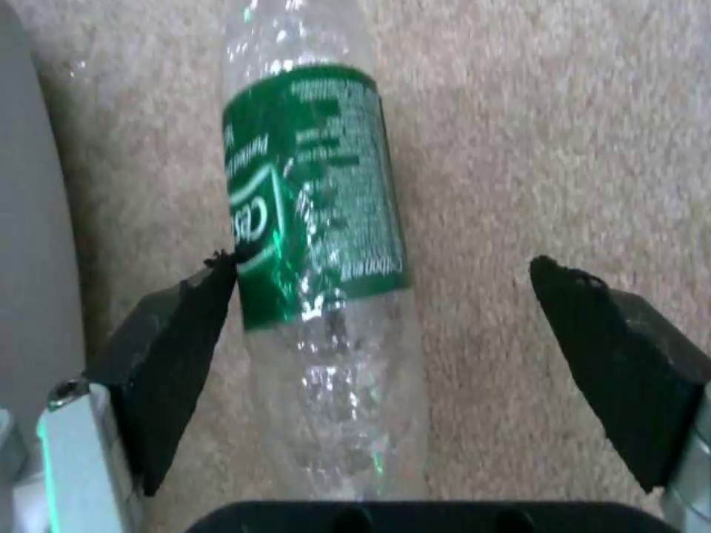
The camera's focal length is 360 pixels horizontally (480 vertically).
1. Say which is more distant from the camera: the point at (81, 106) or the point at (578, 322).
the point at (81, 106)
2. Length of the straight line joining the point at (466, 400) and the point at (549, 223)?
6.0 centimetres
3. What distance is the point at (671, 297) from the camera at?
12.6 centimetres
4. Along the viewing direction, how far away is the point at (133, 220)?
17.2 centimetres
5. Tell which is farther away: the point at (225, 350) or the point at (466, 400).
the point at (225, 350)
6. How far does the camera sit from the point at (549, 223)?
13.8 centimetres
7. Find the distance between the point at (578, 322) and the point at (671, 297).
5.8 centimetres
